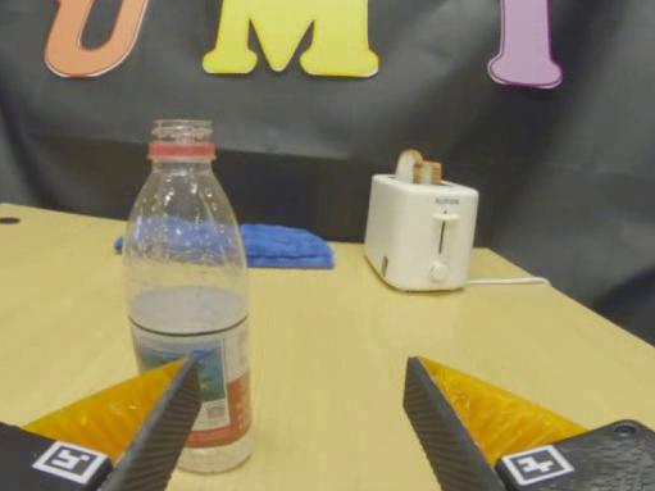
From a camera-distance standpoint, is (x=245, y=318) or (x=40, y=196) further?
(x=40, y=196)

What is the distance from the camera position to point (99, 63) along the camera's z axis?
0.752m

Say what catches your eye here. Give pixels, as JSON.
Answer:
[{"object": "water bottle", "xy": [187, 295]}]

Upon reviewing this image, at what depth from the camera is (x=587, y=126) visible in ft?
2.078

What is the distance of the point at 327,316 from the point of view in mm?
464

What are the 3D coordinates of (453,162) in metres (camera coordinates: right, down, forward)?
(0.233, -0.168, 0.716)

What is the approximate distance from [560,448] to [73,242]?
71.4 cm

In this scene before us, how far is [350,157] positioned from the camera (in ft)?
2.399

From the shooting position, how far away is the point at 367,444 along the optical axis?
0.816ft

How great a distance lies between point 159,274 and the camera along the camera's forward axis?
164 millimetres

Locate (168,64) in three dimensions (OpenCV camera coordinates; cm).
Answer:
(-33.8, -42.3, 74.0)

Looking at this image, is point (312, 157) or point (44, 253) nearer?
point (44, 253)

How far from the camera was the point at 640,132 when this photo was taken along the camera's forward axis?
1.962ft

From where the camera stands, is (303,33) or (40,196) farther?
(40,196)

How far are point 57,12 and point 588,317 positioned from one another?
1361mm

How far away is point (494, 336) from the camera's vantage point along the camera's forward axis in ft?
1.381

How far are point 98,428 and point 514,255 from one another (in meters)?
0.775

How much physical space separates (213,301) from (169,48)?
2.634ft
